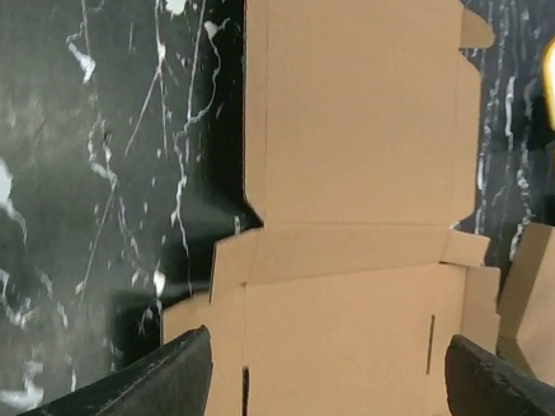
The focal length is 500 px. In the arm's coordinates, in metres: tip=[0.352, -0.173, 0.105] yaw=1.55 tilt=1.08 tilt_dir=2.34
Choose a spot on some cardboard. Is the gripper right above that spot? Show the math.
Cardboard: at (333, 311)
Where the gripper would land: (172, 307)
Error right in the image ≈ 0.117 m
Error up in the image ≈ -0.027 m
Image right, in the arm's axes = (cos(yaw), sin(yaw)) = (cos(1.55), sin(1.55)) = (0.021, 1.000)
Image up, in the arm's axes = (-sin(yaw), cos(yaw)) = (-1.000, 0.021)
Move = error right × image right + error up × image up = 0.117 × (0.021, 1.000) + (-0.027) × (-1.000, 0.021) = (0.029, 0.116) m
Target = tip + move = (0.352, -0.173) + (0.029, 0.116) = (0.381, -0.057) m
Distance to move = √(0.029² + 0.116²) = 0.120 m
Lined up (within 0.02 m)? 0.120 ≥ 0.02, so no
